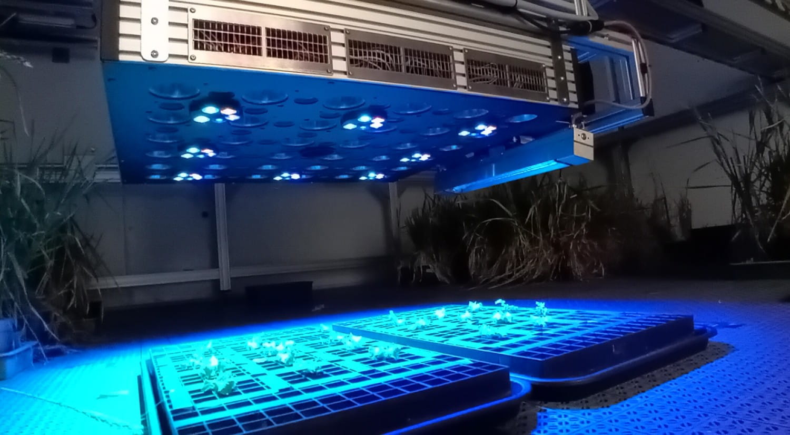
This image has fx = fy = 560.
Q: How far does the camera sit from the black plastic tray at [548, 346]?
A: 683 mm
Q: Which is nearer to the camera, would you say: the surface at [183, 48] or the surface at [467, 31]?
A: The surface at [183, 48]
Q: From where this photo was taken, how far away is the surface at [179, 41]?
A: 787 mm
